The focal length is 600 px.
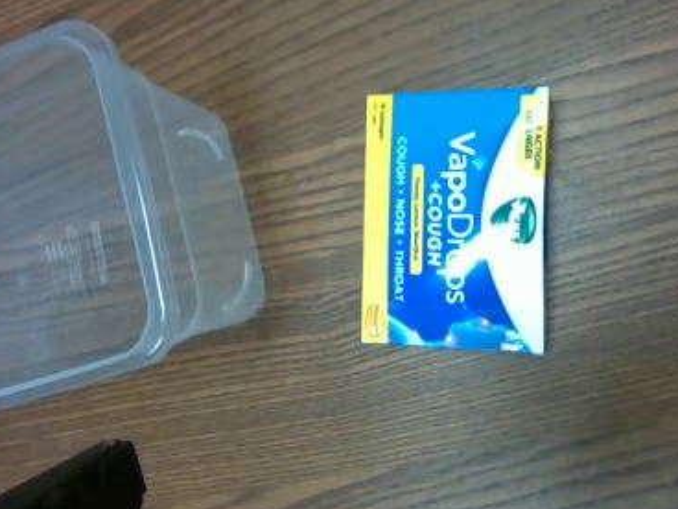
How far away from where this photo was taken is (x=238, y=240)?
0.961 ft

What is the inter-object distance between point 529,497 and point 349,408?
0.315 ft

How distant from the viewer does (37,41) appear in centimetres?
24.4

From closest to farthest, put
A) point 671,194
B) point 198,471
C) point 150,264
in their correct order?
point 150,264 < point 671,194 < point 198,471

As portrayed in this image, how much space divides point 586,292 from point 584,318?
1.2 cm

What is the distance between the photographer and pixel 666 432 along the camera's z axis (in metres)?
0.246

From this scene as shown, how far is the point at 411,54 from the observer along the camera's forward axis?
290 millimetres

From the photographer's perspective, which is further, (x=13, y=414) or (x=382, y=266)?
(x=13, y=414)

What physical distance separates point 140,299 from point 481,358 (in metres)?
0.190

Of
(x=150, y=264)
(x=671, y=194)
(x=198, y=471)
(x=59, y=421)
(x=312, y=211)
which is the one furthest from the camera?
(x=59, y=421)

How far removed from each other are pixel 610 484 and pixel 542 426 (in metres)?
0.039

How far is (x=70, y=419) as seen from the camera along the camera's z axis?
0.362 m

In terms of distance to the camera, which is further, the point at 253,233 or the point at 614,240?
the point at 253,233

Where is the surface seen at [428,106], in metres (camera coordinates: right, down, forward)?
(0.040, -0.065, 0.259)

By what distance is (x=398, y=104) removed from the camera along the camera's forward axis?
0.869 feet

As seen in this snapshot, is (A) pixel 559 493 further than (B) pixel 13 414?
No

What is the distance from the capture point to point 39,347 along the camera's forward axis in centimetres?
37.0

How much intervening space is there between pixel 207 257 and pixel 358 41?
0.132 m

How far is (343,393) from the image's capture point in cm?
30.2

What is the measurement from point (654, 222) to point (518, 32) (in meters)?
0.108

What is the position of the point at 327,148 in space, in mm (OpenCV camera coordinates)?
(-5, -53, 306)

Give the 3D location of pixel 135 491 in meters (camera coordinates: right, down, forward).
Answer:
(-0.032, 0.038, 0.101)

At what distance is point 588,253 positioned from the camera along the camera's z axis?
0.849 feet
